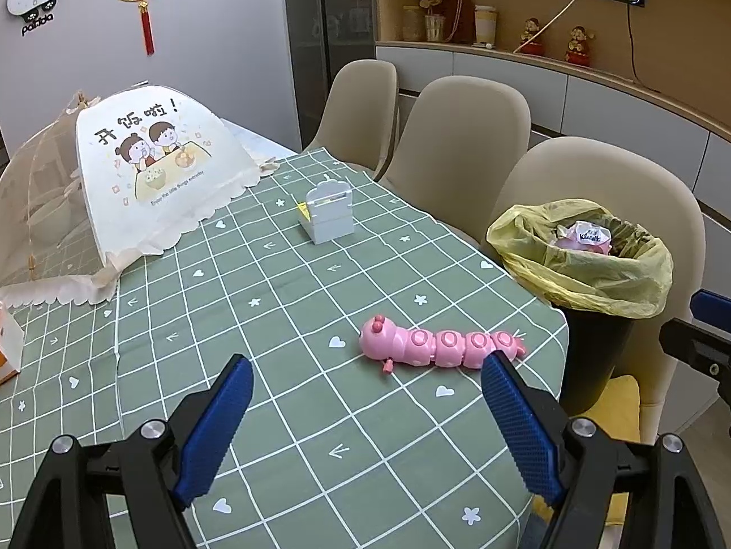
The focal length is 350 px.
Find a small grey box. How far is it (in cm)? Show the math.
Position in the image: (328, 212)
Edge pixels: (324, 180), (328, 241)
Size in the image = sqrt((328 - 324)^2 + (241 - 180)^2) = 61 px
Physical size ≈ 7.8 cm
Depth = focal length * physical size / size in the image = 350 * 7.8 / 61 = 44.8 cm
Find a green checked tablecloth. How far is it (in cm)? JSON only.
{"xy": [267, 408], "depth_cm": 26.5}
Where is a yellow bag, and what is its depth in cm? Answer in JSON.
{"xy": [579, 272], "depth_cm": 32.3}
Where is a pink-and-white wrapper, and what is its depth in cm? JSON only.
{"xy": [587, 236], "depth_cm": 38.4}
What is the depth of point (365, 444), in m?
0.238
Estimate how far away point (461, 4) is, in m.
1.070
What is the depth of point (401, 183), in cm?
110.0
